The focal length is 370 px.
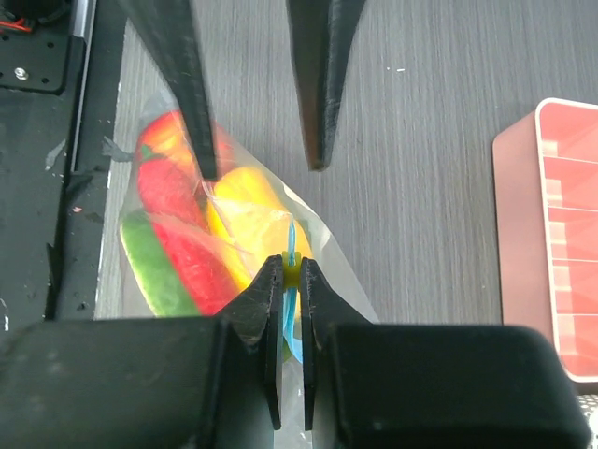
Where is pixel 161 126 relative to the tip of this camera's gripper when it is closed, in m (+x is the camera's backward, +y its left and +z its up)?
(-0.123, 0.101, 0.091)

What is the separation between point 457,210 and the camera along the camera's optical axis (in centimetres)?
45.7

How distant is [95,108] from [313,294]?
1.272 ft

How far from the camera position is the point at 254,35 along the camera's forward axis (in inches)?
17.11

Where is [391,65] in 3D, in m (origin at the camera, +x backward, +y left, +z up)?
(-0.470, -0.117, 0.205)

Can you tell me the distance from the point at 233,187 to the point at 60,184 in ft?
0.70

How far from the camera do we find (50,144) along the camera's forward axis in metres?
0.36

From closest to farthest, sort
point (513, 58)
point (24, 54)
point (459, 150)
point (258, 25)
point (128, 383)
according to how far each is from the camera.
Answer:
point (128, 383), point (24, 54), point (258, 25), point (459, 150), point (513, 58)

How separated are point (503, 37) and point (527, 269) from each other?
1.118ft

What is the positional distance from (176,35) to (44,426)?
8.3cm

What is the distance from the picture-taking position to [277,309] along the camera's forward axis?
0.336ft

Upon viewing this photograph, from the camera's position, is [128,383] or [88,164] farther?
[88,164]

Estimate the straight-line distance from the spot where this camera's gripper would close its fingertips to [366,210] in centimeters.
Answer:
29.4

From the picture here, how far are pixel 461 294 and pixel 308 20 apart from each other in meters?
0.41

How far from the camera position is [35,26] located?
37.3 centimetres

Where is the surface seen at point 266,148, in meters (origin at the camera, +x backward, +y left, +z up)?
(-0.415, 0.038, 0.086)

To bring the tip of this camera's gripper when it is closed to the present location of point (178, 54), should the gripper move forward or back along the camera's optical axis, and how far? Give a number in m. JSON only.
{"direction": "back", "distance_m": 0.061}

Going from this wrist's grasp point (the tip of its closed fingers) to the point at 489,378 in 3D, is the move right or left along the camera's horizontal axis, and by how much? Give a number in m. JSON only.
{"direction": "right", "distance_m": 0.019}

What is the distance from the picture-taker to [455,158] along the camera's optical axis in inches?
18.45

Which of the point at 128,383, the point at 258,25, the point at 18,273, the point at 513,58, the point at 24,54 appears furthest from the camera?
the point at 513,58

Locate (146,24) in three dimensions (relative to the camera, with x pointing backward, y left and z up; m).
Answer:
(-0.083, 0.035, 0.046)

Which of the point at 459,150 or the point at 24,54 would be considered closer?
the point at 24,54

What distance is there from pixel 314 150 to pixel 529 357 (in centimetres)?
9.4

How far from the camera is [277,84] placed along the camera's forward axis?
0.43 m

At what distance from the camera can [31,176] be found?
35.5 cm

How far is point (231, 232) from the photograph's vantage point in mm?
251
